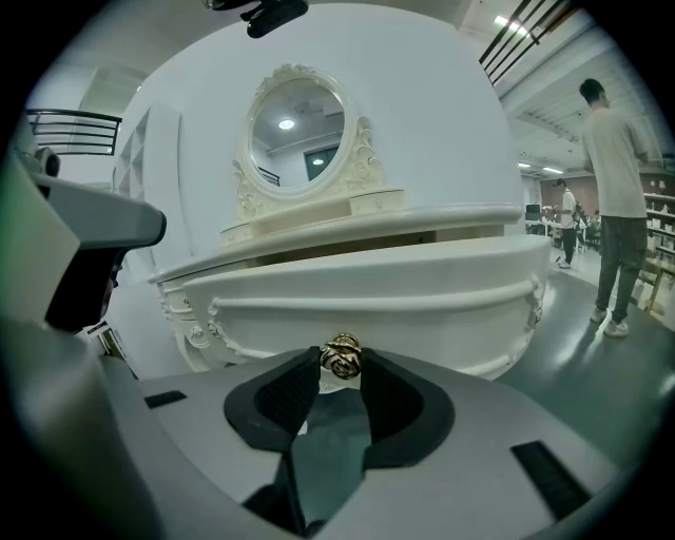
distance from the brass rose-shaped knob at pixel (342,355) to the point at (470,302) in m? Digits only. 0.091
Camera distance of the point at (316,206) in m? Digits only. 0.497
Not the pixel distance, the real one: how far is the point at (455,282) from the point at (232,343) in m? Digits only. 0.203
Give me the direct distance from the point at (327,184) to the point at (399,191). Give it in m. Digits only. 0.273
Is the brass rose-shaped knob at pixel (342,355) more in the foreground than the point at (370,195)? True or false? True.
More than 0.06 m between the camera and the point at (455,282)? True or false? True.
Range to the point at (232,343) in m? Digits only. 0.138
How much more distant than the point at (399,191) is the point at (327,184) in m? Digits only. 0.125
